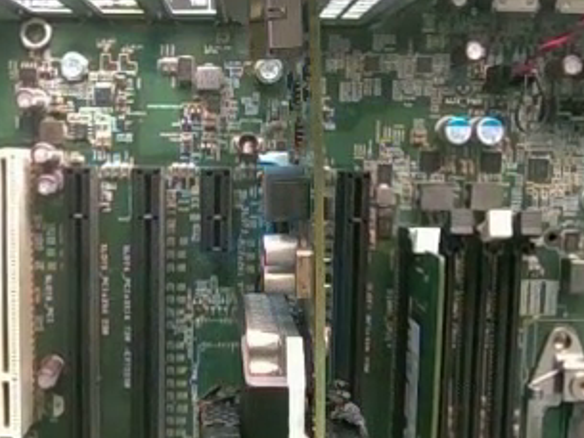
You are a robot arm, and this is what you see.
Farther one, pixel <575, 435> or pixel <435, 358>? pixel <575, 435>
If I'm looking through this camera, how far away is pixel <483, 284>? 23.5 centimetres
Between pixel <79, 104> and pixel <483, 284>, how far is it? 13.4 centimetres
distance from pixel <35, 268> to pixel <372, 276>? 10.3 centimetres
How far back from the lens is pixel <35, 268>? 22.7 centimetres
